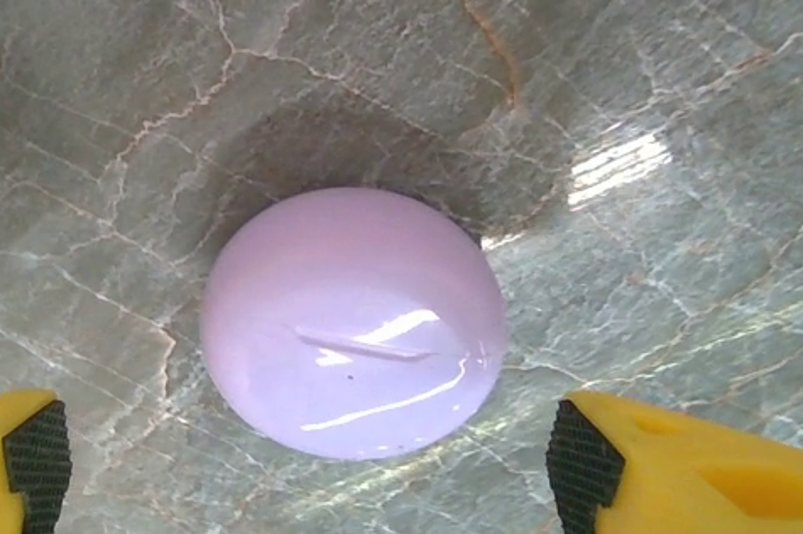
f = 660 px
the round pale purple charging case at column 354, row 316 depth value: 95 millimeters
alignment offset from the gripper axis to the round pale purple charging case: 7 millimeters right, 12 millimeters up
